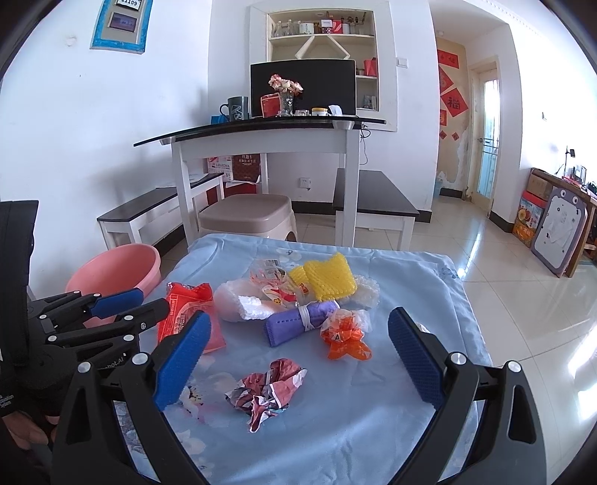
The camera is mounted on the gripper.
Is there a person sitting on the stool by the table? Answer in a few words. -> No, the stool is empty.
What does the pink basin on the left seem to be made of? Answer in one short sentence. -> It seems to be made of plastic.
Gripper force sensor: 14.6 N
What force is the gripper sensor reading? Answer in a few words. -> 14.6 N
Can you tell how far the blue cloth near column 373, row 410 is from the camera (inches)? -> 6.9 in
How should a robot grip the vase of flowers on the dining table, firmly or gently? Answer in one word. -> Gently
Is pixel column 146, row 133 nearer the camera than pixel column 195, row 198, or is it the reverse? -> pixel column 146, row 133
